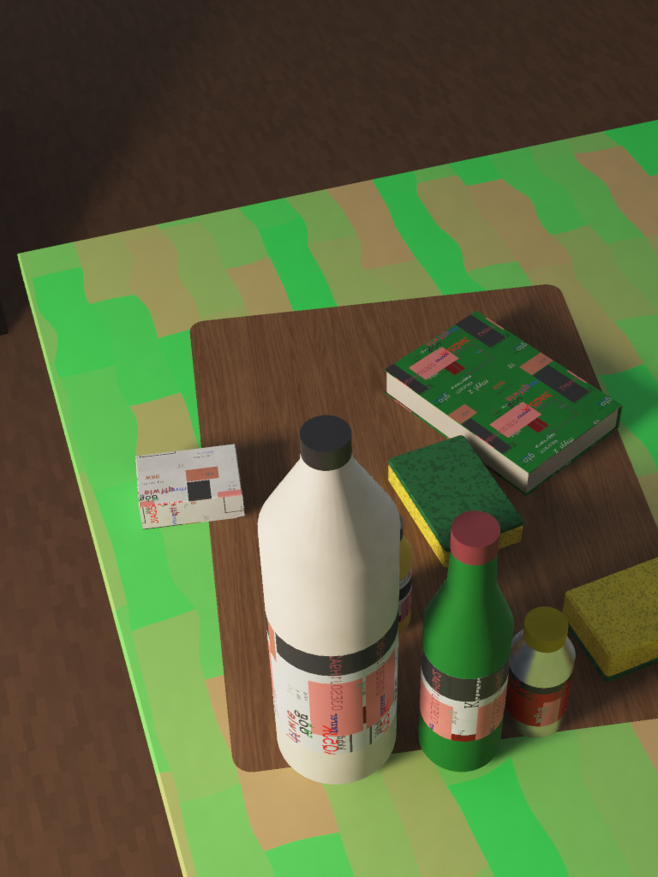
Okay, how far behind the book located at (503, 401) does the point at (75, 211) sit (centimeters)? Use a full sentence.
The distance from the camera to the point at (75, 211) exceeds that to the book located at (503, 401) by 183.4cm.

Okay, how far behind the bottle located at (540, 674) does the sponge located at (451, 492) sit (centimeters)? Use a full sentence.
The distance from the camera to the sponge located at (451, 492) exceeds that to the bottle located at (540, 674) by 19.0cm.

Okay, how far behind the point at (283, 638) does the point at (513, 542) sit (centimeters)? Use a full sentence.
The distance from the camera to the point at (513, 542) exceeds that to the point at (283, 638) by 25.1cm.

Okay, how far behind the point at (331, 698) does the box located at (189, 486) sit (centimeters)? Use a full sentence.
The distance from the camera to the box located at (189, 486) exceeds that to the point at (331, 698) by 24.5cm.

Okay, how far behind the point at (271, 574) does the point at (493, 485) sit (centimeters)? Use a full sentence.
The distance from the camera to the point at (493, 485) exceeds that to the point at (271, 574) by 30.3cm.

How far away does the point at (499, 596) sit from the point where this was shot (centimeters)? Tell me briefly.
The point at (499, 596) sits 88.3cm from the camera.

